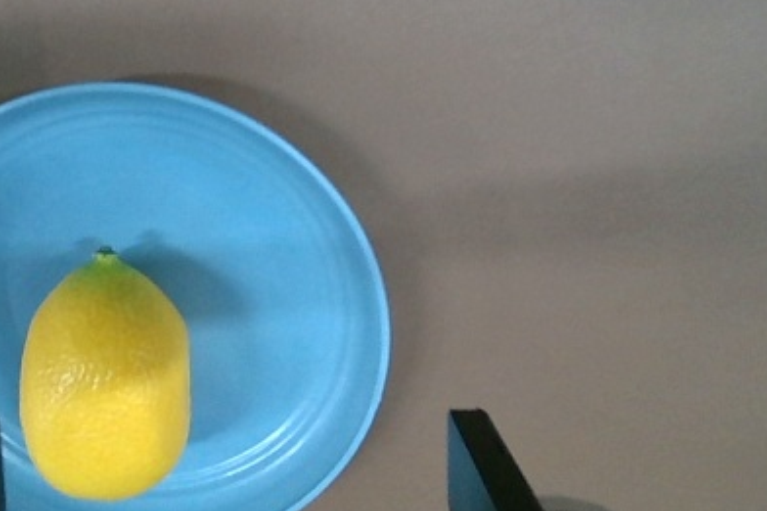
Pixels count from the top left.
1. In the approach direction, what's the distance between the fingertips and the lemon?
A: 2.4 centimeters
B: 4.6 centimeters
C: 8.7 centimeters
C: 8.7 centimeters
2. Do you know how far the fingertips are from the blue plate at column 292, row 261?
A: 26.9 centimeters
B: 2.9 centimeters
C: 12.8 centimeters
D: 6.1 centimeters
C: 12.8 centimeters
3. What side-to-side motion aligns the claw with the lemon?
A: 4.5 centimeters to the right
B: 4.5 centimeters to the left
B: 4.5 centimeters to the left
